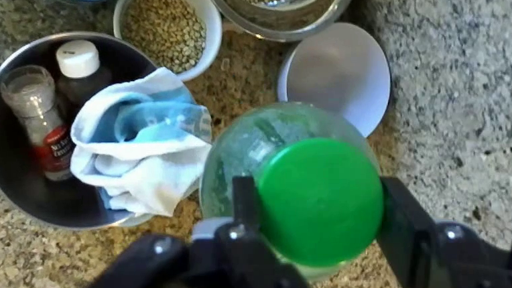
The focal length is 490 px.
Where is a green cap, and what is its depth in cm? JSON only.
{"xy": [317, 179], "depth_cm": 15.4}
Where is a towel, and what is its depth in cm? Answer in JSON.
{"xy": [142, 126], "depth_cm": 50.0}
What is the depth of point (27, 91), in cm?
47.5
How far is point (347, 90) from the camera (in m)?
0.740
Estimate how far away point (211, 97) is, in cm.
67.4
